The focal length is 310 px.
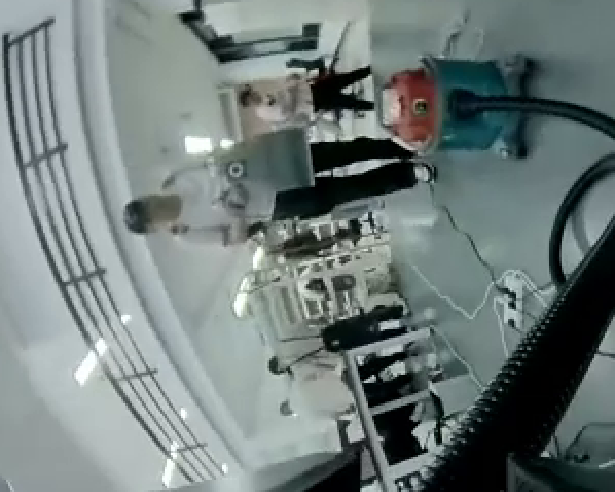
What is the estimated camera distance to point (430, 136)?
898mm

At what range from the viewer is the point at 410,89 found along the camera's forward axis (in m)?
0.868

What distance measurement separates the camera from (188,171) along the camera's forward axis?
70.53 inches

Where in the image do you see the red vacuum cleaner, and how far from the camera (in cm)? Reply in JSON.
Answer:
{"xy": [445, 106], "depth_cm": 82.7}

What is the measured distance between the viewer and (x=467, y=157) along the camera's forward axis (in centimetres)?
135.0

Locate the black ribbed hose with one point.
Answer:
(572, 330)

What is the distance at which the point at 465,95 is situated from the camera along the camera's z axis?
783mm

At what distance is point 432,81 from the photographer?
84.1 cm

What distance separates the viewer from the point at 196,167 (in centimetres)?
176.4

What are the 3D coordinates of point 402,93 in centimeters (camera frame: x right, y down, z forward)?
(25.4, -46.7, 88.6)

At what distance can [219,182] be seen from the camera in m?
1.681
